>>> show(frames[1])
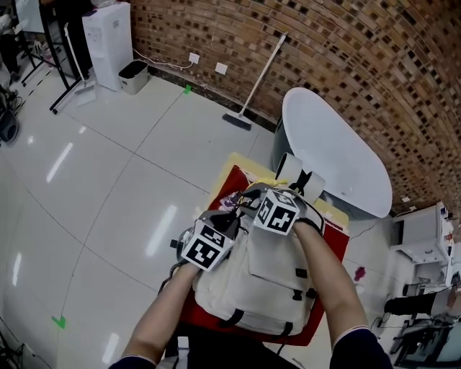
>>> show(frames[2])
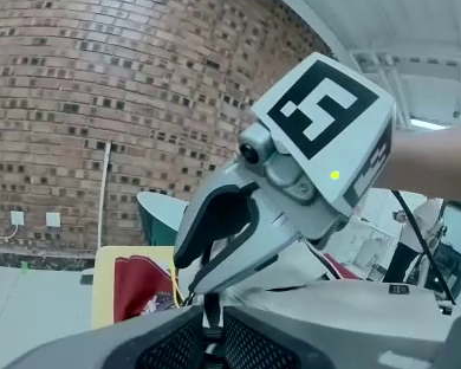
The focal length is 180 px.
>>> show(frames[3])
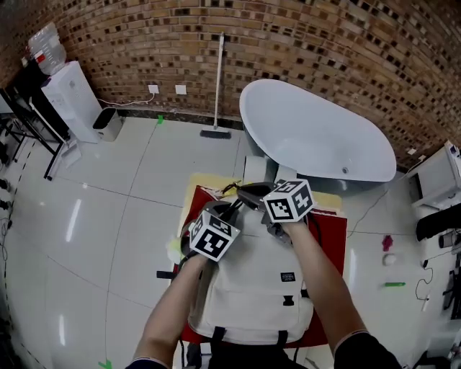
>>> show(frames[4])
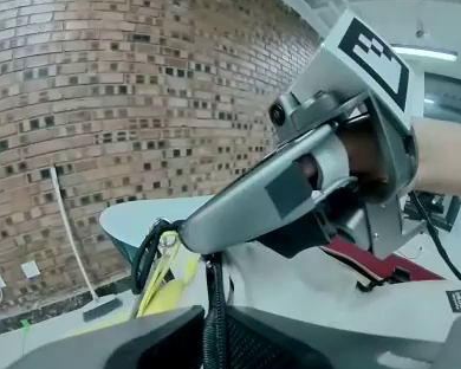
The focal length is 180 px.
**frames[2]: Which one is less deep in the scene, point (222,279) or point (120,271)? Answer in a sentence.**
The closer one is point (222,279).

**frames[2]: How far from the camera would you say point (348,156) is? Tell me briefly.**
8.2 centimeters from the camera.

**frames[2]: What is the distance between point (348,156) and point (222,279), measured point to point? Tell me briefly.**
Around 11.1 centimeters, point to point.

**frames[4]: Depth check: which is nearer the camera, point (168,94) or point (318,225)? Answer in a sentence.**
The nearer one is point (318,225).

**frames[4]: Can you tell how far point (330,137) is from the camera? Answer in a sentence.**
Its depth is about 9.5 centimeters.

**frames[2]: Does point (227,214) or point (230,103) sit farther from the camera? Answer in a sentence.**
It's point (230,103).

